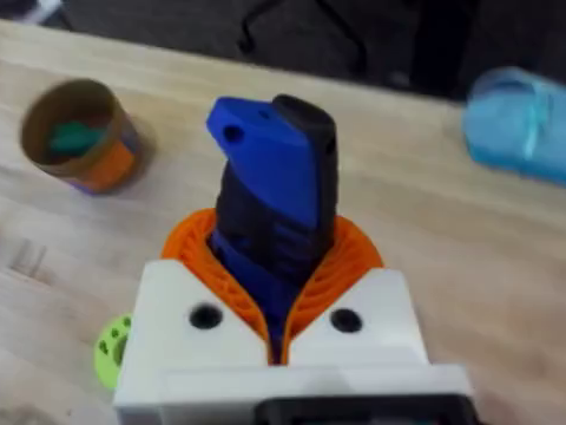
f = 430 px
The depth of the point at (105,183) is 60.8 centimeters.
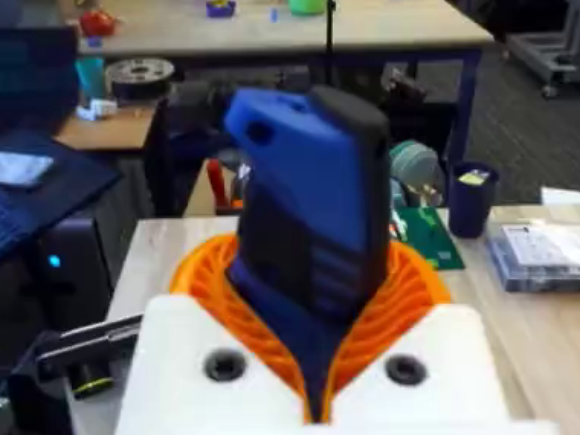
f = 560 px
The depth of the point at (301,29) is 223.6 centimeters.
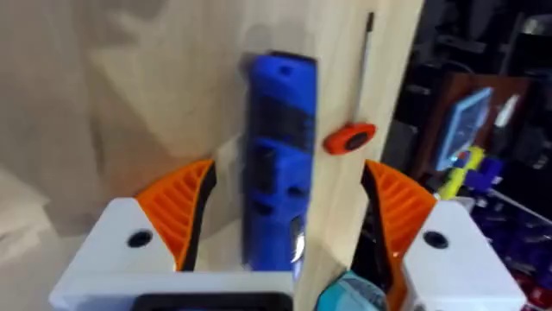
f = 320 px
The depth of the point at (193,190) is 16.5 centimeters.
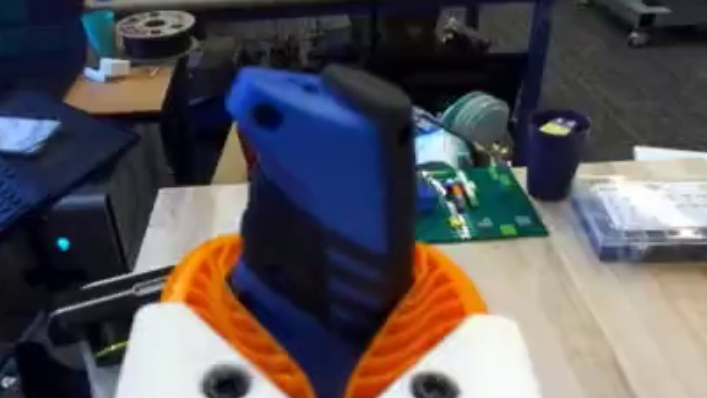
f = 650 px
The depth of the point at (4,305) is 192.1 centimeters.
